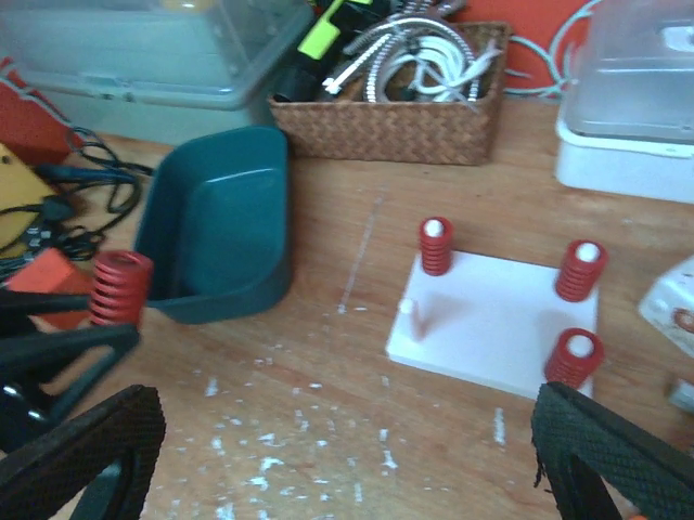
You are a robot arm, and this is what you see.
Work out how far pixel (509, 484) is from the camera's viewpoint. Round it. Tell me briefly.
Looks like 0.30 m.
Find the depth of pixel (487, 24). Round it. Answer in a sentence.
It's 0.51 m away.
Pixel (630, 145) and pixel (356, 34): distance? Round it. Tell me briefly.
About 0.33 m.
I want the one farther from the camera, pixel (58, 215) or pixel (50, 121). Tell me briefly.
Pixel (50, 121), I'd say.
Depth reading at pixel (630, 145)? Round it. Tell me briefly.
0.37 m or so.
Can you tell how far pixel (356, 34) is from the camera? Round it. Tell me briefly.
Close to 0.51 m.
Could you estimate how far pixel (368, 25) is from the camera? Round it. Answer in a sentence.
That's 0.51 m.
